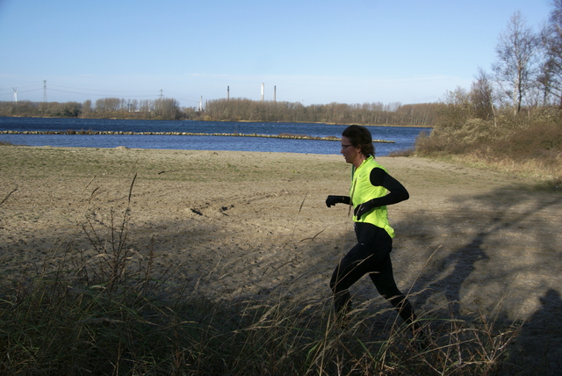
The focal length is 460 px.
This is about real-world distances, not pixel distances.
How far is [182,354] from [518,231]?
26.3ft

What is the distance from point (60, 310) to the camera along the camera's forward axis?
2.95 meters

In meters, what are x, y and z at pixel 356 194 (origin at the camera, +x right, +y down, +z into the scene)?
(0.63, 0.05, 3.82)

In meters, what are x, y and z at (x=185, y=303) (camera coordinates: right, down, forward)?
(-0.72, 0.87, 3.48)

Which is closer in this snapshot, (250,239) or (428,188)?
(250,239)

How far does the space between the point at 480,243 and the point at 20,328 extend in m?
6.99

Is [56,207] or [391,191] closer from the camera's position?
[391,191]

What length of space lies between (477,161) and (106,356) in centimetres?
2457

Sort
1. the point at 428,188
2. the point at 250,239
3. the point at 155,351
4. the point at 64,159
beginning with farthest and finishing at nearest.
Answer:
the point at 64,159 > the point at 428,188 > the point at 250,239 > the point at 155,351

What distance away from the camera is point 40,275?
3.20m

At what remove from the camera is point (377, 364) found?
2.84m

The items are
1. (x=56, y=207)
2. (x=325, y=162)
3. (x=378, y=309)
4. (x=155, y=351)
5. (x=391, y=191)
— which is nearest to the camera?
(x=155, y=351)

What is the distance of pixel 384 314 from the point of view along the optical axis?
14.7ft

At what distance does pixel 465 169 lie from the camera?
872 inches

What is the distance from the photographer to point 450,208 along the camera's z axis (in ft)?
36.1

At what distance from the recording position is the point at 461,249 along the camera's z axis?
735 cm

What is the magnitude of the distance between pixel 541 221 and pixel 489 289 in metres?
5.51

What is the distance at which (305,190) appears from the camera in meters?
12.9

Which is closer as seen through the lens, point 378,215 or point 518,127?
point 378,215

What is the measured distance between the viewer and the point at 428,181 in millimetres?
16562

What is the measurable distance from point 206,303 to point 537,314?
3327 mm

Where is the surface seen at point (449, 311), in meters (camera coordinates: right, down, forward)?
(1.70, 1.25, 4.66)

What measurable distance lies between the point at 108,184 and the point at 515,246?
940 cm
